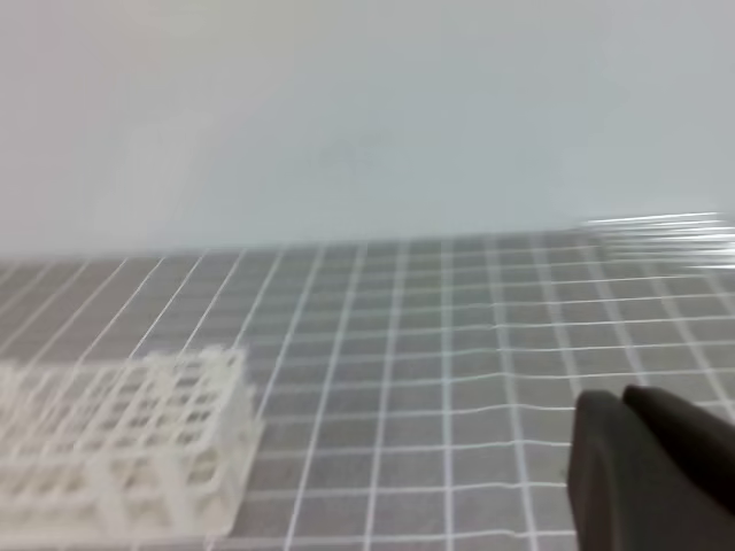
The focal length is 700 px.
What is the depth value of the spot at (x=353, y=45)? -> ~66.7 centimetres.
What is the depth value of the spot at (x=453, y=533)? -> ~39.1 centimetres.
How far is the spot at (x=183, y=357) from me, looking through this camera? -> ~46.2 centimetres.
